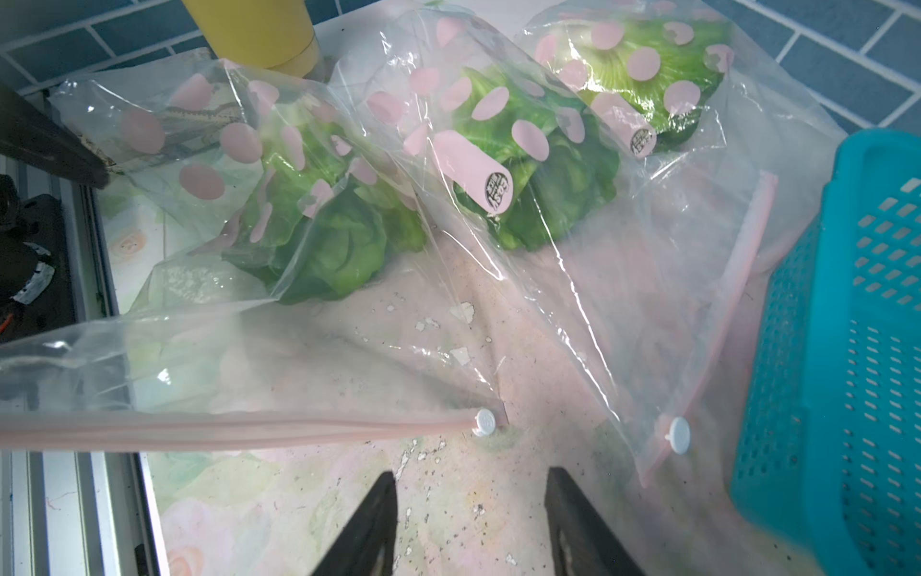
- How far past the fingertips, in the pointing direction, is the small white cap at 484,428? Answer in centimetres. Roughly is fine. Just the number.
= 11
- left/right distance from the fingertips to the teal basket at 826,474
Answer in centimetres. Roughly is fine. Just the number. Use signs: + is left.
= -14
- Give me the depth of the teal basket. Answer in centimetres. Roughly is fine. Just the number.
= 13
- From the wrist camera view, is the small white cap at 484,428 on the gripper's left side?
= no
